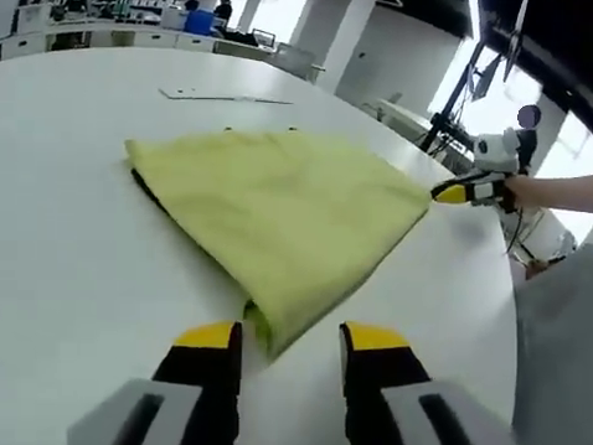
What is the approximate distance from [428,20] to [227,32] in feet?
12.96

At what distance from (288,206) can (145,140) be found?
0.527 ft

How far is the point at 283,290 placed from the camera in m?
0.15

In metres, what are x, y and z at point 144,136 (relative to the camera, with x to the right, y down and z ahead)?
(-0.157, -0.088, 0.228)

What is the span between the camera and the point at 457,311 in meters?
0.20

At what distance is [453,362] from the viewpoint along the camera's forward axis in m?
0.15

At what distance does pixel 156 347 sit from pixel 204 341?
32 mm

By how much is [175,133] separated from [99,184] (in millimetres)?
122

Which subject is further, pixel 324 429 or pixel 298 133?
pixel 298 133

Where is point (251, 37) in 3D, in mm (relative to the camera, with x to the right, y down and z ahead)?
(-482, -2025, 2322)

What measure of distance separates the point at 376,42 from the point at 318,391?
5.66 meters

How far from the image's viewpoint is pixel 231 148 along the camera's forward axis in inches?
10.31

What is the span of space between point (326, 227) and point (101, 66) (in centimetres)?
58.6

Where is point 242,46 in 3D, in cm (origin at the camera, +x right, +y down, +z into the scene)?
(-56.1, -186.9, 228.4)

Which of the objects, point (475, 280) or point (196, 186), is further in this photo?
point (475, 280)

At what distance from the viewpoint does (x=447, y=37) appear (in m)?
3.33

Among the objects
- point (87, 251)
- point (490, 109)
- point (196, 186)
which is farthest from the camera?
point (490, 109)

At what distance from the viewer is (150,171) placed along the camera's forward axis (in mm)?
181

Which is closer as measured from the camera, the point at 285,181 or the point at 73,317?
the point at 73,317

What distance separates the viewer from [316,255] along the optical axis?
18.8cm

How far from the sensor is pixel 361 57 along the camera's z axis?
439.8 cm

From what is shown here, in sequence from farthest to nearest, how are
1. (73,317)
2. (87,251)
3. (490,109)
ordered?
(490,109) > (87,251) > (73,317)

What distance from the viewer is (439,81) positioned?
3.76 metres
